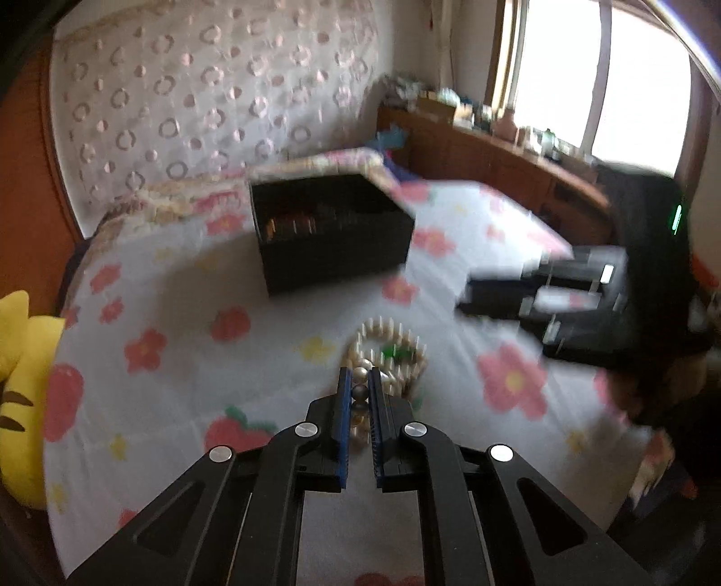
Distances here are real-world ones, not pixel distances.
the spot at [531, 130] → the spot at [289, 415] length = 1815 mm
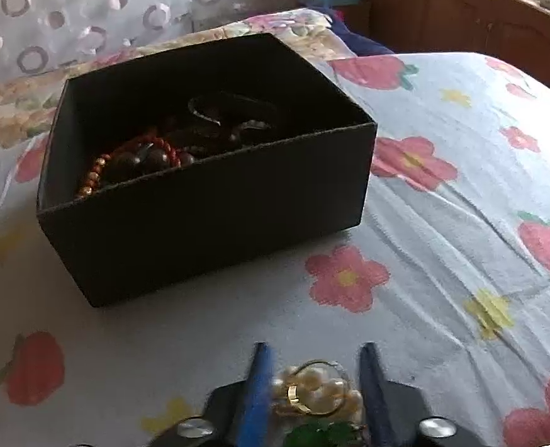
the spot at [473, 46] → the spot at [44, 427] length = 1603 mm
